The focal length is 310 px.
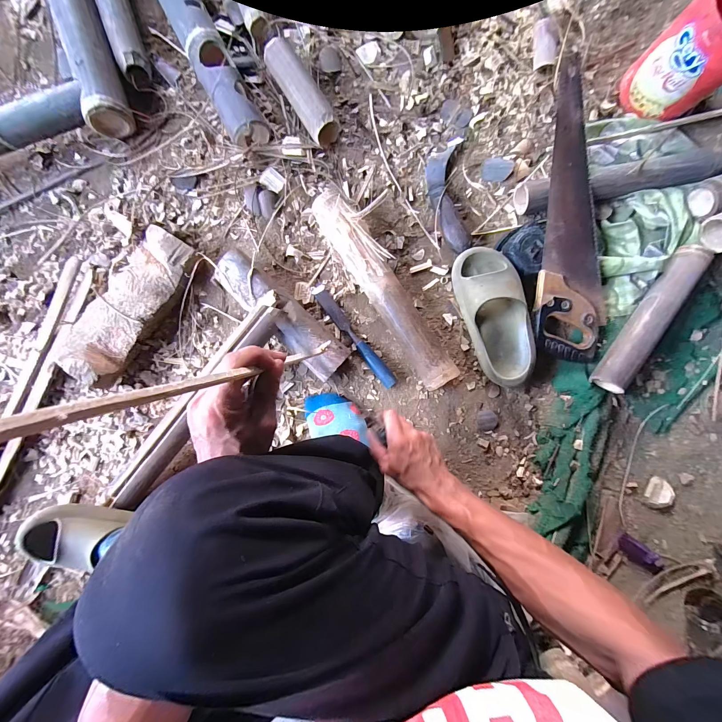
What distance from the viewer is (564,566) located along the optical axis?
323 mm

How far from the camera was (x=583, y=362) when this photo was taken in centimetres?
55.7

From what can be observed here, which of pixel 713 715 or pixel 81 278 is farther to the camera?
pixel 81 278

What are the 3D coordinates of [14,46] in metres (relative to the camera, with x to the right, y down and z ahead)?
(-0.702, -0.635, 0.635)

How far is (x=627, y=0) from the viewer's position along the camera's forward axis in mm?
596

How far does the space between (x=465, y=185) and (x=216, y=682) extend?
716mm

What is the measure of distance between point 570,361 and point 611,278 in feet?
0.56

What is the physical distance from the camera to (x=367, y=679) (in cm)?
20.3

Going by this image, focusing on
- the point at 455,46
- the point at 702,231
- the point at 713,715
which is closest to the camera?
the point at 713,715

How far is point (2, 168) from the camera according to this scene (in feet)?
2.00

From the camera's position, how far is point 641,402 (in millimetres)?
582

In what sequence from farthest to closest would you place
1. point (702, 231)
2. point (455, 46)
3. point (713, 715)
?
point (455, 46), point (702, 231), point (713, 715)

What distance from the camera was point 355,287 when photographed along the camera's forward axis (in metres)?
0.59

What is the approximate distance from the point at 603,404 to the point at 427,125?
0.62 meters

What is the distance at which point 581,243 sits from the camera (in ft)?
1.79

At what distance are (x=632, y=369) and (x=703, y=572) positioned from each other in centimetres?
40.2

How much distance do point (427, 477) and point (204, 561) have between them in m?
0.32

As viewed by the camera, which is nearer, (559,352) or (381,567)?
(381,567)

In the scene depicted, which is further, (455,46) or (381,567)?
(455,46)

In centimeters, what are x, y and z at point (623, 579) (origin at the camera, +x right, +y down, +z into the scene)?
(48.1, 40.0, 57.4)

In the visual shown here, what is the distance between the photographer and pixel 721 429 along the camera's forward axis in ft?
1.89

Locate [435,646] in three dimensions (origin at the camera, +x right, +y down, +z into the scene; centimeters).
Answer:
(6.1, 23.3, 25.6)

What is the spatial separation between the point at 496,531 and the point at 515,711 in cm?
16.2
